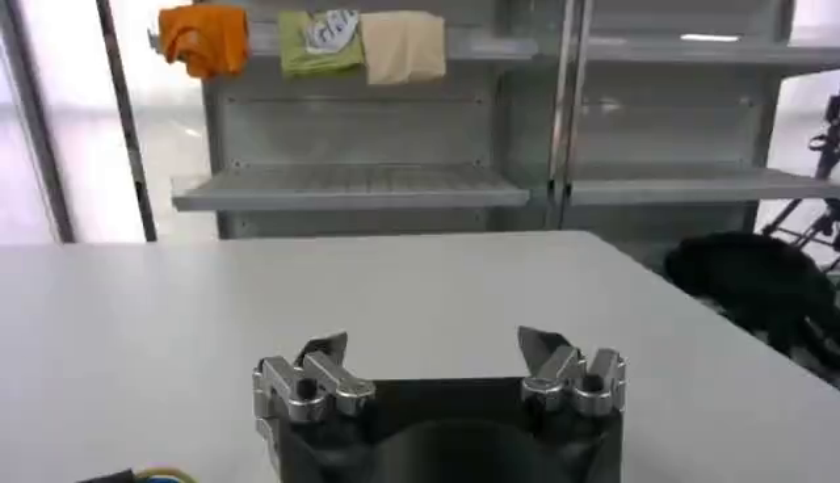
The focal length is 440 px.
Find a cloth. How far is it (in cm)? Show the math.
Position in the image: (202, 29)
Edges: (160, 41), (247, 41)
Span in pixels = 247 - 160 = 87 px
True span ≈ 18.9 cm
Distance = focal length × true span / span in pixels = 440 × 18.9 / 87 = 95.6 cm
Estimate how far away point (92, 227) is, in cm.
167.9
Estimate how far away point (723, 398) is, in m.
0.279
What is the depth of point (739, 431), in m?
0.251
